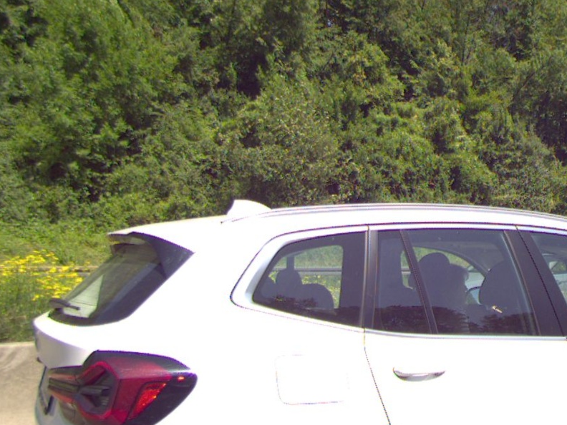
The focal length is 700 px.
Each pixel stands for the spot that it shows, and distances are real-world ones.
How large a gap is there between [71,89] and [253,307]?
30.1 metres

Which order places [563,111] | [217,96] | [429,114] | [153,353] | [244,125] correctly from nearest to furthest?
1. [153,353]
2. [244,125]
3. [217,96]
4. [429,114]
5. [563,111]

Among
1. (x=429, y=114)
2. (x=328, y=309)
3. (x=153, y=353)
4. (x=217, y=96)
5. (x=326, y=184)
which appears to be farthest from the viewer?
(x=429, y=114)

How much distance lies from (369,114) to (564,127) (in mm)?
16288

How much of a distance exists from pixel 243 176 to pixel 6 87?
1130cm

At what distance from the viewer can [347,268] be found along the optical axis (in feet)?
8.45

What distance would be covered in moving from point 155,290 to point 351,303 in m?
0.67

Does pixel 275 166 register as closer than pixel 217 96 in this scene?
Yes

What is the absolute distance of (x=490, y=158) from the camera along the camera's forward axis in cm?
4137

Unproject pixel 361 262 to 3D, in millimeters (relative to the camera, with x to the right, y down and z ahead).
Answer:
(413, 253, 3708)

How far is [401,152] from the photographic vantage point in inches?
1526

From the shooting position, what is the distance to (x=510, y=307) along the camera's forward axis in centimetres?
280

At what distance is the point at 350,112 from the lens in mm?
39083

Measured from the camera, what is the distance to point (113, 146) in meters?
35.0

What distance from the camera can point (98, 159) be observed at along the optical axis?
35441mm

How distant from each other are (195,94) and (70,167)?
10414 mm

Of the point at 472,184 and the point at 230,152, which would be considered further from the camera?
the point at 472,184

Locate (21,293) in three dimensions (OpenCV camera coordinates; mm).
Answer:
(-845, 263, 2510)

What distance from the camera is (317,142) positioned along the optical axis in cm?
3457

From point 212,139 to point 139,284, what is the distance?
30.3 metres

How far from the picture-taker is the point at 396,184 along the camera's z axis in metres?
38.8

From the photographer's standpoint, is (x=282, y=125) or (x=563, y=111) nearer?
(x=282, y=125)

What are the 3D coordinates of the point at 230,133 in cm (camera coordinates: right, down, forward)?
(-219, -328, 3195)
